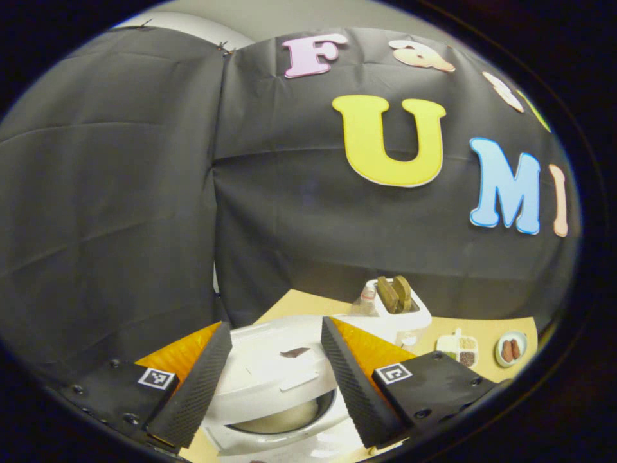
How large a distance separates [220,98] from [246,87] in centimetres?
16.0

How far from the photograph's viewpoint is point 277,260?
0.772 meters

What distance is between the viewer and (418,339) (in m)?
0.378

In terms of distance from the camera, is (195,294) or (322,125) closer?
(322,125)

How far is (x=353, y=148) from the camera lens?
57.8 centimetres

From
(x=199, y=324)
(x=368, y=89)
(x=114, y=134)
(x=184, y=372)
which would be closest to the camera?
(x=184, y=372)

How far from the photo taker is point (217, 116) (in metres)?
0.754

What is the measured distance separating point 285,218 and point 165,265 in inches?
19.71

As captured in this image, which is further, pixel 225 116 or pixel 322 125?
pixel 225 116

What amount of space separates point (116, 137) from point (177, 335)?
92.7cm

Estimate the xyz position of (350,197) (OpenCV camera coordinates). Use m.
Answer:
(0.133, -0.120, 0.621)

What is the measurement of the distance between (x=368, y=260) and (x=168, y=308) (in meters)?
0.792

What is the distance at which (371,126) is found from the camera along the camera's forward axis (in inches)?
21.05

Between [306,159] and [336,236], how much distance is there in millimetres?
304

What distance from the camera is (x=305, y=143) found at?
0.636 meters

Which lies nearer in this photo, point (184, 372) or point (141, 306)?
point (184, 372)

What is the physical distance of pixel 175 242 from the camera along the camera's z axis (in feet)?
2.184

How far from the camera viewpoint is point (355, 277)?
26.63 inches

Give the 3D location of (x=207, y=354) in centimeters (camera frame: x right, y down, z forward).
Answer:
(-5.4, 8.2, 8.7)

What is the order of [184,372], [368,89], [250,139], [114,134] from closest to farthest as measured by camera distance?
[184,372], [114,134], [368,89], [250,139]

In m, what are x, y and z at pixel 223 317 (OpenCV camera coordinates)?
(-0.436, 0.529, 0.944)

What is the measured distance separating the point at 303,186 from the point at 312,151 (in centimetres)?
14.0

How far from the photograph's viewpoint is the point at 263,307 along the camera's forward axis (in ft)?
2.846
